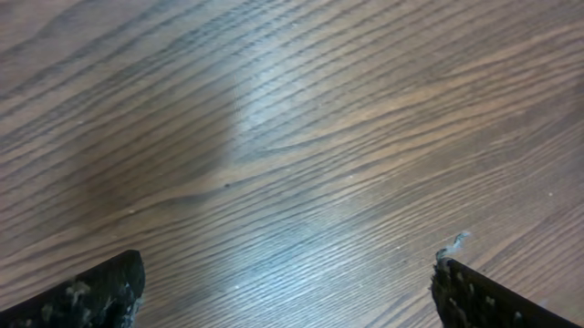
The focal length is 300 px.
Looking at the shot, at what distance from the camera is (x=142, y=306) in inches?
7.71

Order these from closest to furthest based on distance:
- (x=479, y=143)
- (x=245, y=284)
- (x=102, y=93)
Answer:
(x=102, y=93), (x=245, y=284), (x=479, y=143)

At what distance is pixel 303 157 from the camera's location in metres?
0.202

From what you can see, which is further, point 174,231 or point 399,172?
point 399,172

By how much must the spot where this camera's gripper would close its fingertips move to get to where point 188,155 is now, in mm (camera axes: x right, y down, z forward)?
(-63, -40, 88)

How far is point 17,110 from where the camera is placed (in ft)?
0.513

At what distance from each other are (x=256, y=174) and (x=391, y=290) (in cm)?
15.2

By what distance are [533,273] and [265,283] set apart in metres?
0.265

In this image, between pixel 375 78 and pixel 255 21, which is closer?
pixel 255 21

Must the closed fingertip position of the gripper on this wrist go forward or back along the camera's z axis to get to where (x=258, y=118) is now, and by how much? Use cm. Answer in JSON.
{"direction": "forward", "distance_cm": 9.4}

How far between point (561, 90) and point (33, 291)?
1.352ft

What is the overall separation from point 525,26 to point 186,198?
10.96 inches

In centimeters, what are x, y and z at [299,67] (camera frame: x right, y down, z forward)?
(0.4, -6.2, 18.8)

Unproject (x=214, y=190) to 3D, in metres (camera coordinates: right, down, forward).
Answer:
(-0.050, 0.017, 0.192)

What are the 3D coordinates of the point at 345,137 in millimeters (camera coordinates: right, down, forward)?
(37, -19, 206)

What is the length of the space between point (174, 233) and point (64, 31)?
12.8cm

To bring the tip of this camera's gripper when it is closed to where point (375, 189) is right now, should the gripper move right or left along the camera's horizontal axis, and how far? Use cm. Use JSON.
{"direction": "right", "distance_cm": 6.3}

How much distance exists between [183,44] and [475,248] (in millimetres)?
281

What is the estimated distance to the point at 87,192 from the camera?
0.173m

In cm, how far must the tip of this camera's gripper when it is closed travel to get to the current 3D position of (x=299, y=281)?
13.8

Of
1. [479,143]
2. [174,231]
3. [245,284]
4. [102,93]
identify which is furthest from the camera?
[479,143]

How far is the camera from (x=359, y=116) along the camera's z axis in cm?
20.6

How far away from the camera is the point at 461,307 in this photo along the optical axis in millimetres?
81

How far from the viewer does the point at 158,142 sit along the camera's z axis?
177 millimetres

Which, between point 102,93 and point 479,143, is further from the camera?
point 479,143

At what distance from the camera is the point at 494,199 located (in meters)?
0.254

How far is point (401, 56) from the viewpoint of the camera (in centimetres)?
20.4
